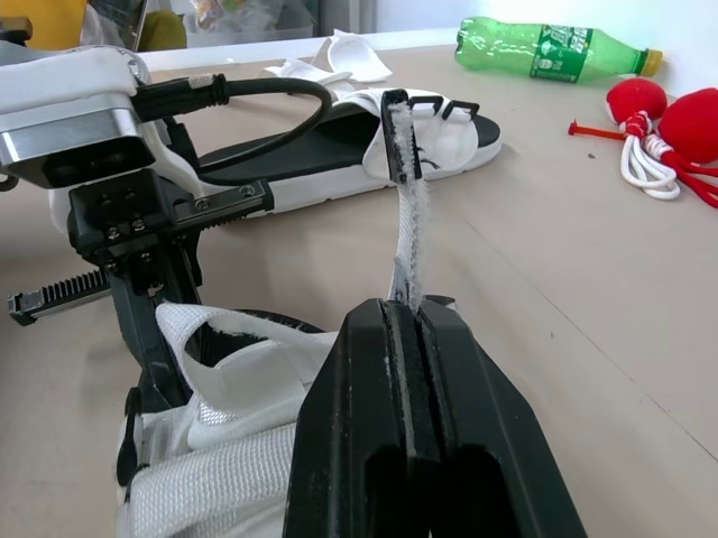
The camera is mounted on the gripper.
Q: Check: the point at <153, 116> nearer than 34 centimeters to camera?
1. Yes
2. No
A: 1
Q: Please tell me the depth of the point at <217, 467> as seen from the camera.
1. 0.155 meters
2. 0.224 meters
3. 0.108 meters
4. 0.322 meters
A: 3
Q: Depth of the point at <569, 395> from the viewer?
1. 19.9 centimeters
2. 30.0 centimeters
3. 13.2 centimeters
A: 1
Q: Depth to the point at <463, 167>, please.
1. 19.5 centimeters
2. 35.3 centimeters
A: 2
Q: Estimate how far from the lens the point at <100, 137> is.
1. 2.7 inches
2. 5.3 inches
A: 2
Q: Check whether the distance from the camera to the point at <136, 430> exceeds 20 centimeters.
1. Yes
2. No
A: 2
